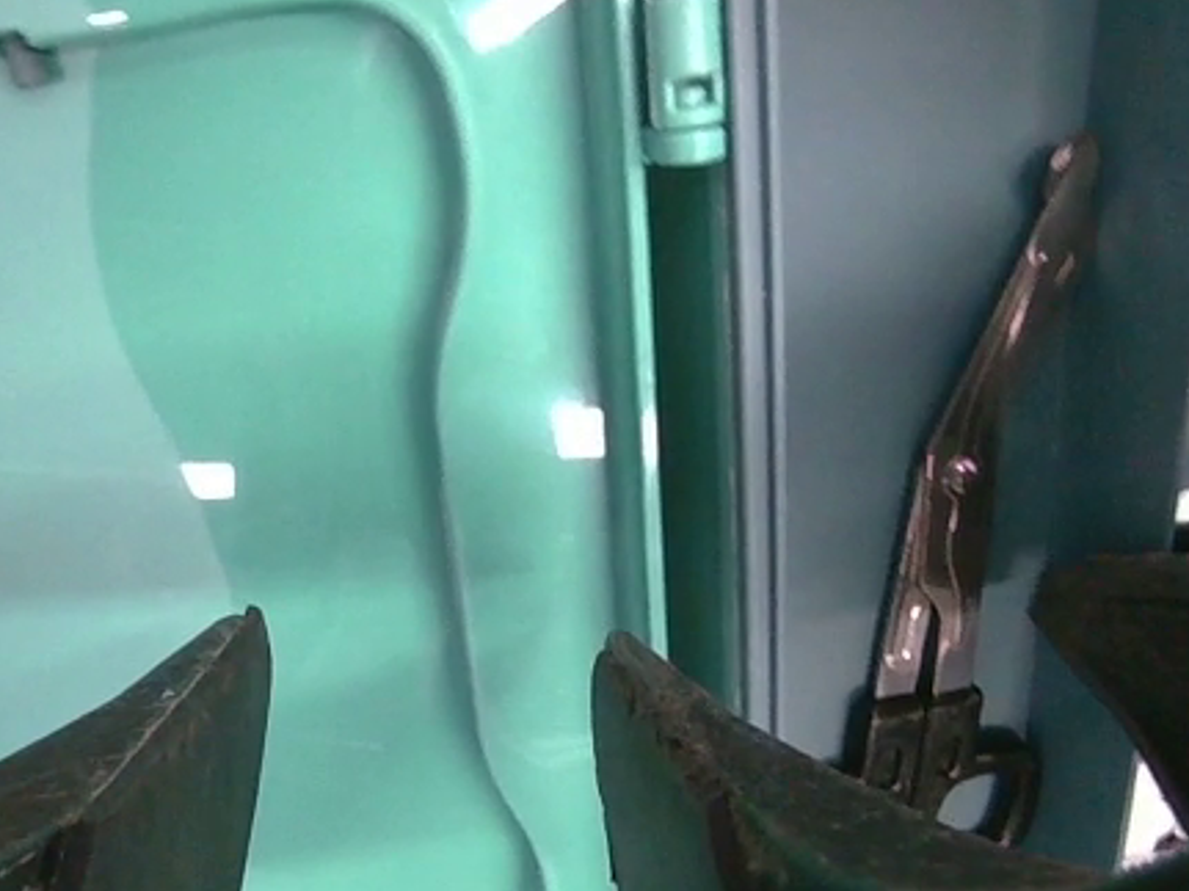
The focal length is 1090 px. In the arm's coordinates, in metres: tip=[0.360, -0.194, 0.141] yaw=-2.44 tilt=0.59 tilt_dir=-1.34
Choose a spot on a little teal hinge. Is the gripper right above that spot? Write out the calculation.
Little teal hinge: at (680, 73)
Spot straight below the gripper: (372, 558)
Error right in the image ≈ 0.028 m
Error up in the image ≈ 0.073 m
Image right, in the arm's axes = (cos(yaw), sin(yaw)) = (cos(-2.44), sin(-2.44)) = (-0.764, -0.645)
Image up, in the arm's axes = (-sin(yaw), cos(yaw)) = (0.645, -0.764)
Move = error right × image right + error up × image up = 0.028 × (-0.764, -0.645) + 0.073 × (0.645, -0.764) = (0.026, -0.074) m
Goal = tip + move = (0.360, -0.194) + (0.026, -0.074) = (0.386, -0.268) m
Distance to move = √(0.026² + (-0.074)²) = 0.078 m
Lined up (within 0.02 m)? 0.078 ≥ 0.02, so no
